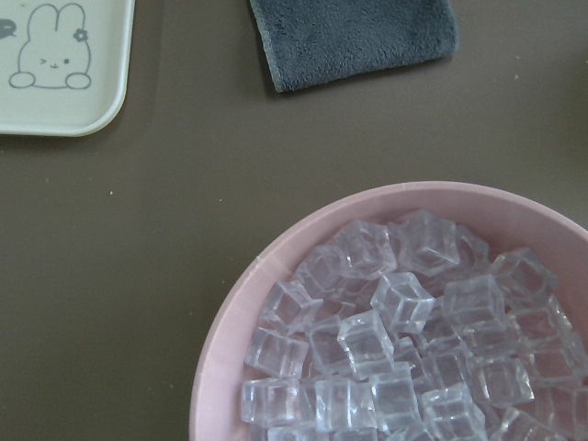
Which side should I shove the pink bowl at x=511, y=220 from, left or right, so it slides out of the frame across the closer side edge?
left

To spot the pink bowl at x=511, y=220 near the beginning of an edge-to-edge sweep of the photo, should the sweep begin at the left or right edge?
right

